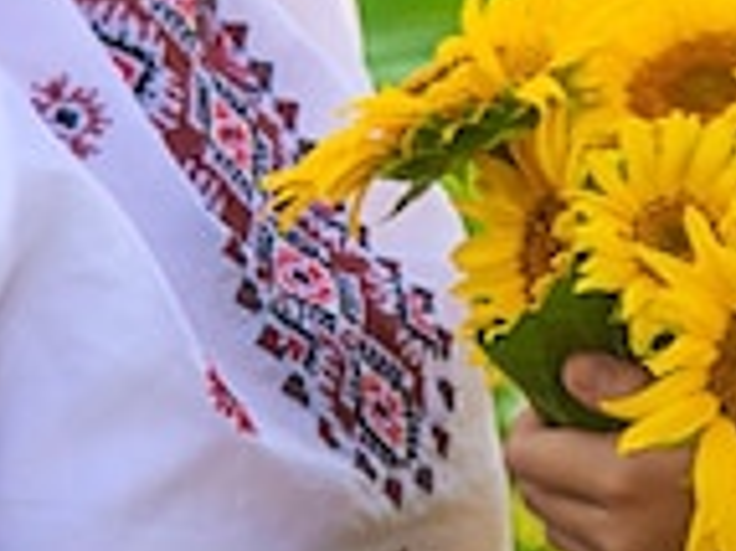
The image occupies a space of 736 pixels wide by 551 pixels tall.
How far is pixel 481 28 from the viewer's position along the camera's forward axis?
5.65 ft

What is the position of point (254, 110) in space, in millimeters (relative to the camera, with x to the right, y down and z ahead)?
(-49, -72, 2067)

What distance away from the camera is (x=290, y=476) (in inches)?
77.1

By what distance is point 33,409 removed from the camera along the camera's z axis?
1895 millimetres

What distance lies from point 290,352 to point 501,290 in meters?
0.26

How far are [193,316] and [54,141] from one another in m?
0.10

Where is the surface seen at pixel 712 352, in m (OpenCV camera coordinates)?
(0.12, 0.03, 1.63)

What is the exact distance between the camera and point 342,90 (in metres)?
2.16

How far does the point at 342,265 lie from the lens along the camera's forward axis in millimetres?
2040

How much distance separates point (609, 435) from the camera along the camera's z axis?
1.74 metres

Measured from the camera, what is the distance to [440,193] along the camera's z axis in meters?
2.10

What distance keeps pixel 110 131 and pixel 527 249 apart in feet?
0.94

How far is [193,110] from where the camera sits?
2.02 meters

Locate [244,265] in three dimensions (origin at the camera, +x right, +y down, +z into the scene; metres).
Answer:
(-0.05, 0.00, 1.98)

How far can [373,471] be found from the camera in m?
2.00
